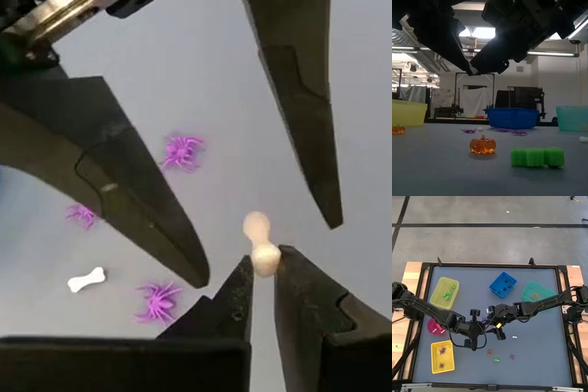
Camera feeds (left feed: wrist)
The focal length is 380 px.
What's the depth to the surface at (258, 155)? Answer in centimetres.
23.3

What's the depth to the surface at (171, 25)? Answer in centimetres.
29.0

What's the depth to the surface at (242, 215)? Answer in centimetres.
22.7

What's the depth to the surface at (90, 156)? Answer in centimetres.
9.9

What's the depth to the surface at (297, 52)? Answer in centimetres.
8.2

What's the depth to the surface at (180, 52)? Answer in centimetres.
27.9

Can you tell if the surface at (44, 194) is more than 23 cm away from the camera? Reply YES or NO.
YES

